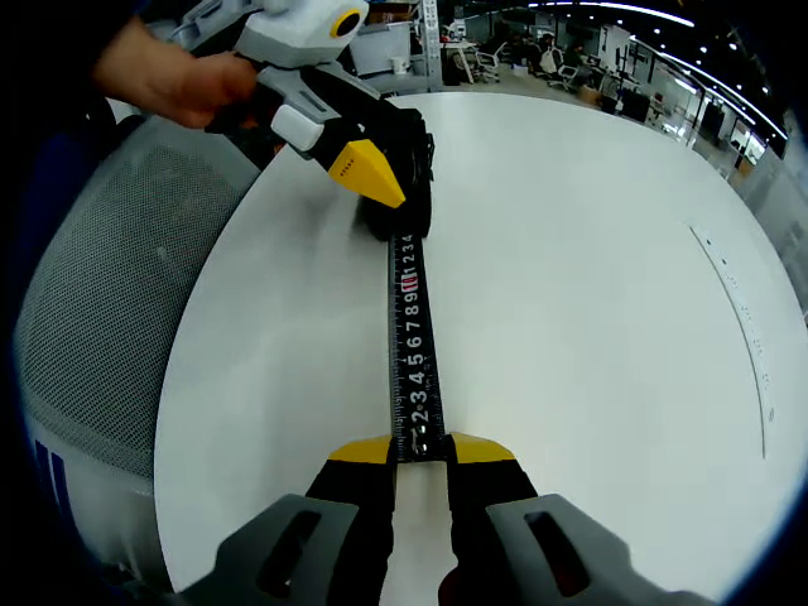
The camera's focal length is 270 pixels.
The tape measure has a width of 0.022 meters.
